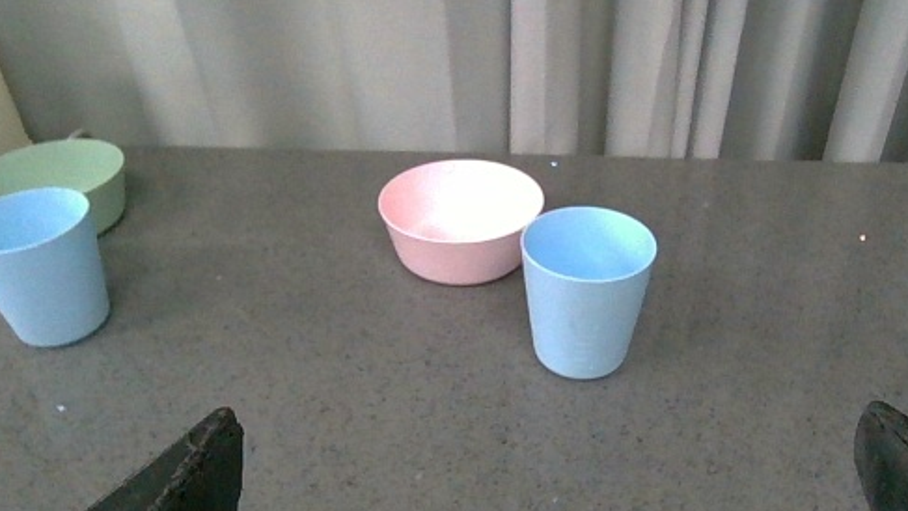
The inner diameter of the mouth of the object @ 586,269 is 2.9 inches.
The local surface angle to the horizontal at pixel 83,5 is 86 degrees.
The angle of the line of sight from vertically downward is 57 degrees.
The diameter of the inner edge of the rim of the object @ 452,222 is 4.5 inches.
